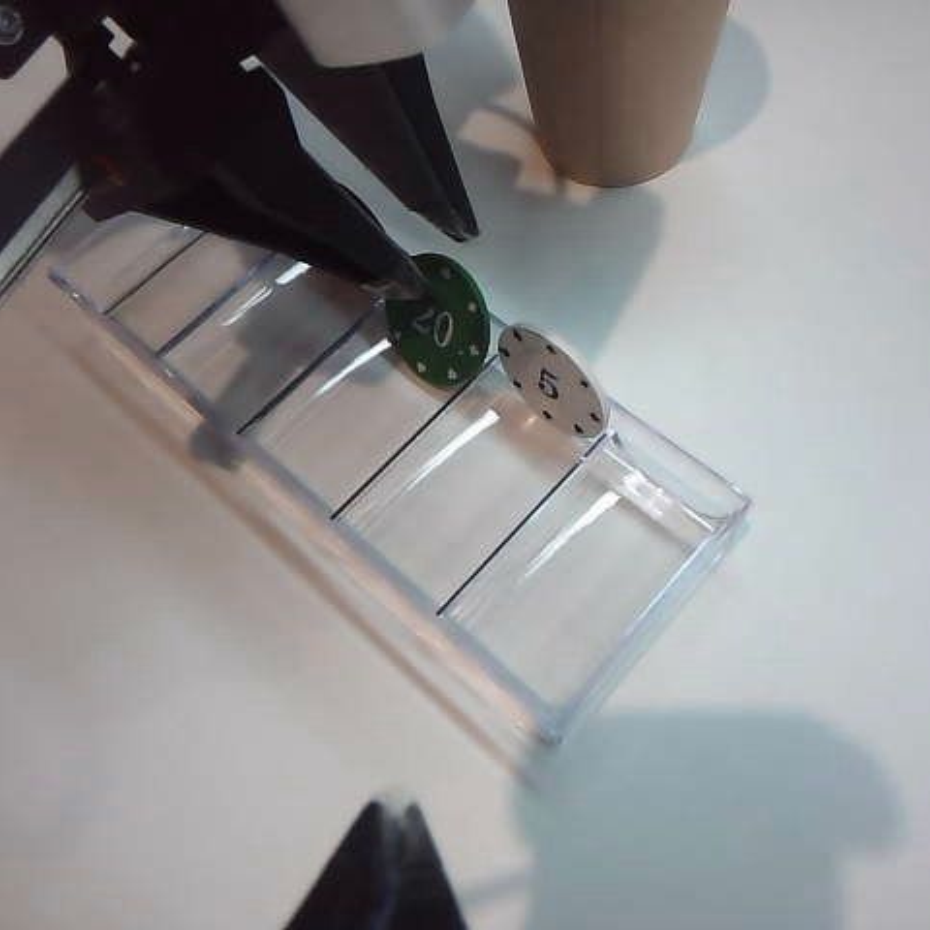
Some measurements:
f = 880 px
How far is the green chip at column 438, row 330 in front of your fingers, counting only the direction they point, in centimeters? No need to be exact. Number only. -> 18
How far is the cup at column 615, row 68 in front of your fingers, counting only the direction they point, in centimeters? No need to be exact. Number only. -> 20
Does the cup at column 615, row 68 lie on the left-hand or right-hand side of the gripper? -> right
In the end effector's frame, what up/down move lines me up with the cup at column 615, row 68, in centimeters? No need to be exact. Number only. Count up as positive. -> 5
